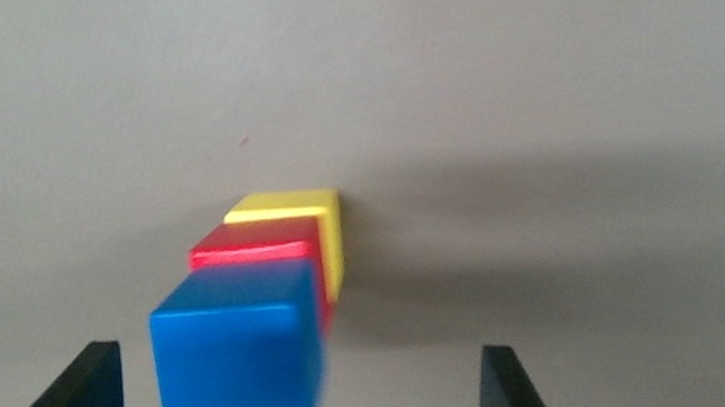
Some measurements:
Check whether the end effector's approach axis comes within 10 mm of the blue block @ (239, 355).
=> No.
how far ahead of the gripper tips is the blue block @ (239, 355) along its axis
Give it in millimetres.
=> About 22 mm.
